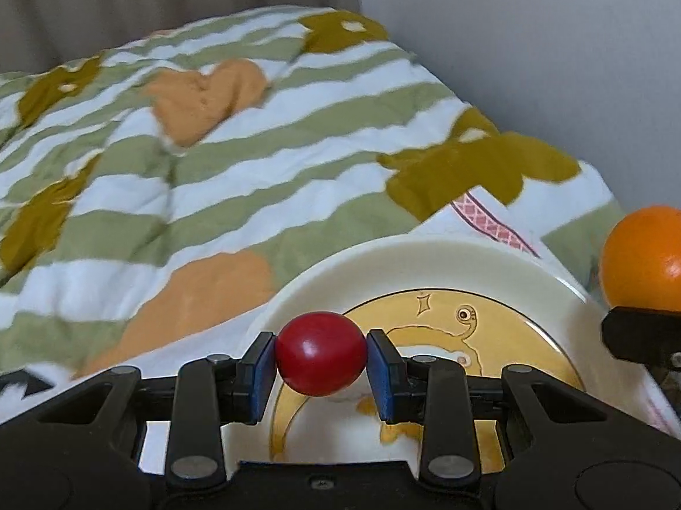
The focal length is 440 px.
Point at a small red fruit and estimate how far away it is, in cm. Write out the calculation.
Location: (320, 352)
Edges: (311, 312), (331, 393)
Size in pixels = √((331 - 311)² + (393 - 312)²) = 83 px
Actual size ≈ 2.8 cm
Depth = focal length × actual size / size in pixels = 440 × 2.8 / 83 = 14.8 cm
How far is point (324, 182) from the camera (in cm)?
51.5
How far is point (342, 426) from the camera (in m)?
0.20
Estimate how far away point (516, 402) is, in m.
0.08
